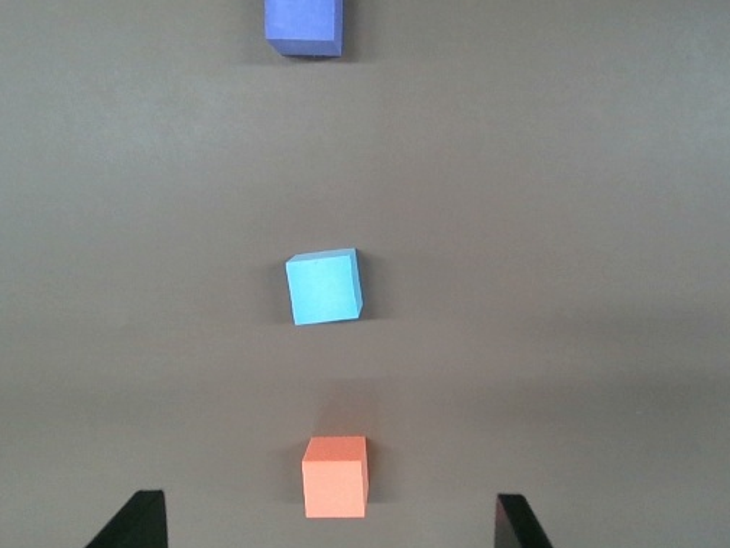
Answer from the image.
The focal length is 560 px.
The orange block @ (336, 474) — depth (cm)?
About 55.3 centimeters

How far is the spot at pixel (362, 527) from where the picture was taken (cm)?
About 62.2 centimeters

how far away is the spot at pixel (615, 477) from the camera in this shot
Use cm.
About 59.3 centimeters

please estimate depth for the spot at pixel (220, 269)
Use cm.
About 58.4 centimeters

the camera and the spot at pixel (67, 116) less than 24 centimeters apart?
No

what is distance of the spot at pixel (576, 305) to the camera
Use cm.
About 56.7 centimeters

